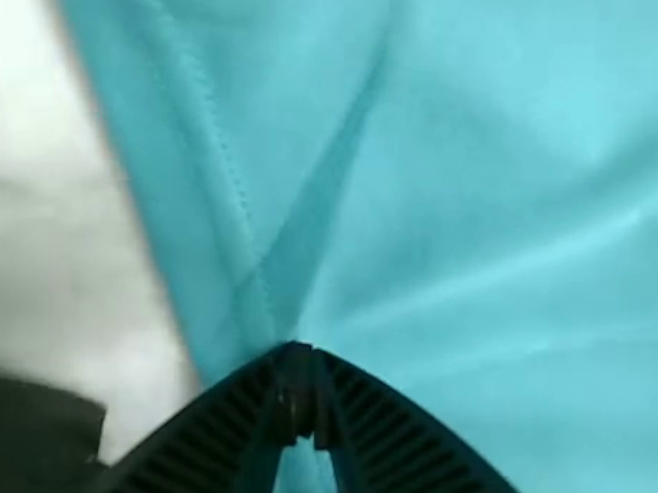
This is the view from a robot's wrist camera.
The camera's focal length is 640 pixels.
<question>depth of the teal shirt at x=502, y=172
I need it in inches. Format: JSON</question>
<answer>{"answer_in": 5}</answer>
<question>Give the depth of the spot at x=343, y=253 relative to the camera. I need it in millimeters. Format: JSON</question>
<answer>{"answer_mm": 132}</answer>
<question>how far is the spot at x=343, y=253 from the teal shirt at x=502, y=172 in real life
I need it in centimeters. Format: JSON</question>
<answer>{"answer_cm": 4}</answer>
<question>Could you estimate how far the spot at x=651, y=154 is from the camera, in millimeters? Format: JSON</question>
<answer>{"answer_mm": 133}</answer>
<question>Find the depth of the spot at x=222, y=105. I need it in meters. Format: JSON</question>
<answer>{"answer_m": 0.12}</answer>
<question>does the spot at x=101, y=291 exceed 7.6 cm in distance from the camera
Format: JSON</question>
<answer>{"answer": true}</answer>
